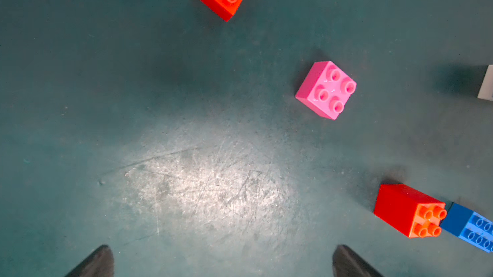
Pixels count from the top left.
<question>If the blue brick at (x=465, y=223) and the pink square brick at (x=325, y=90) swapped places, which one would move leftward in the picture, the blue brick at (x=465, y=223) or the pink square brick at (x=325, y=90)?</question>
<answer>the blue brick</answer>
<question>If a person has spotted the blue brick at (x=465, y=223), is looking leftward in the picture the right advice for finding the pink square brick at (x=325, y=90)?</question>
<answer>yes</answer>
